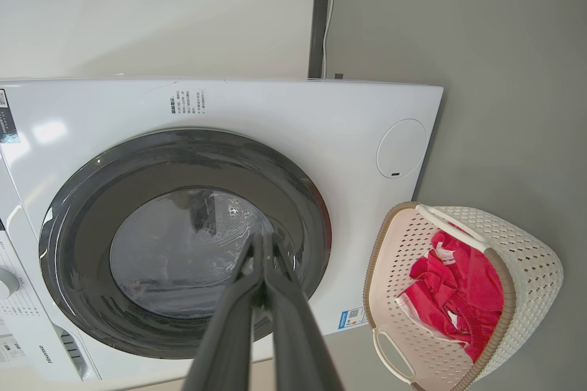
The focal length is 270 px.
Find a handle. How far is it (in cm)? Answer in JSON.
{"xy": [469, 237], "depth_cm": 30.5}
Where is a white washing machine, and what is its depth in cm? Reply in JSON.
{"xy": [107, 181], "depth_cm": 35.6}
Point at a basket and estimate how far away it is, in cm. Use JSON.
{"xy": [523, 258], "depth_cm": 30.2}
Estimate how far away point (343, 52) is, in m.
0.76
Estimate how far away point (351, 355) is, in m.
0.90
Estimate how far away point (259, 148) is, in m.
0.39
